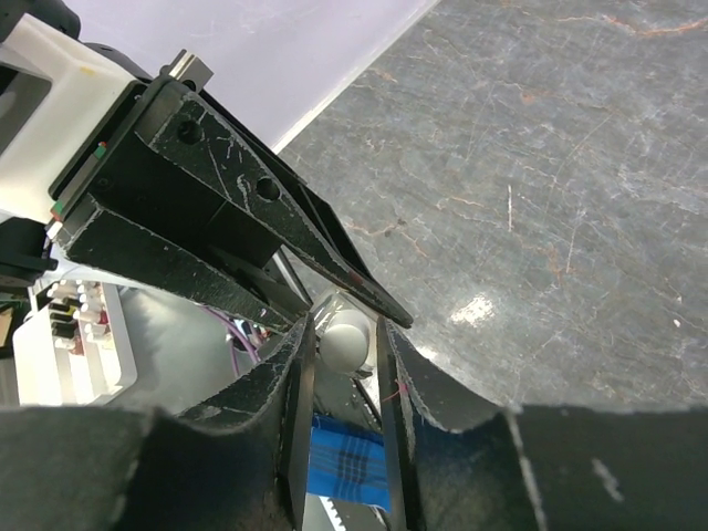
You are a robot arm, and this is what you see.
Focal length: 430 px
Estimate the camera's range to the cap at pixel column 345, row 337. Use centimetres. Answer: It's roughly 13.6 cm from the lens.
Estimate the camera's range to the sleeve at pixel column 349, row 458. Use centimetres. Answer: It's roughly 54.8 cm from the lens.
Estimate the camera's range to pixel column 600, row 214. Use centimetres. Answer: It's roughly 53.7 cm from the lens.
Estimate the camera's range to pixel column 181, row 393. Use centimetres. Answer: It's roughly 75.1 cm from the lens.
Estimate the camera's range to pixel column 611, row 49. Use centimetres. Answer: It's roughly 58.5 cm from the lens.
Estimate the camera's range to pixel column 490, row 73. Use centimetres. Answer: It's roughly 65.7 cm from the lens.
